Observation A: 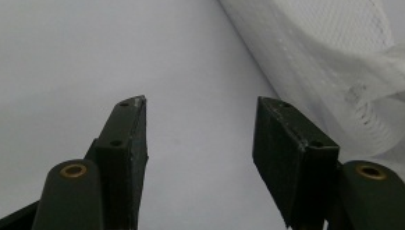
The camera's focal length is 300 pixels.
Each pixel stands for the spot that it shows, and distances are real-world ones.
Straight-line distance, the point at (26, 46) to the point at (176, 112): 9.1 centimeters.
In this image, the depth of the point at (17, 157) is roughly 13.0 centimeters.
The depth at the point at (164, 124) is 17.4 centimeters.
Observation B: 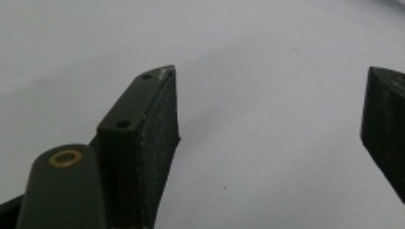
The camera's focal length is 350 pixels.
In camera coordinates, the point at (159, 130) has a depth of 8.5 centimeters.
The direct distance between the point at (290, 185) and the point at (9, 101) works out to 11.2 centimeters.
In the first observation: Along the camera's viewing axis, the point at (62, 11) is 17.3 centimeters out.
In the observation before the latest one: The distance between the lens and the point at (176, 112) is 18.1 centimeters.
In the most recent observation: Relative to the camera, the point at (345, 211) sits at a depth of 14.8 centimeters.
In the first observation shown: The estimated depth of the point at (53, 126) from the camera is 14.4 centimeters.
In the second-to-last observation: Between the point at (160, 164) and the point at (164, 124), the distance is 2.5 centimeters.
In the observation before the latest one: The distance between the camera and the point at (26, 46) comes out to 15.4 centimeters.
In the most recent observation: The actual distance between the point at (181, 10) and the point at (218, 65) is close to 3.1 centimeters.
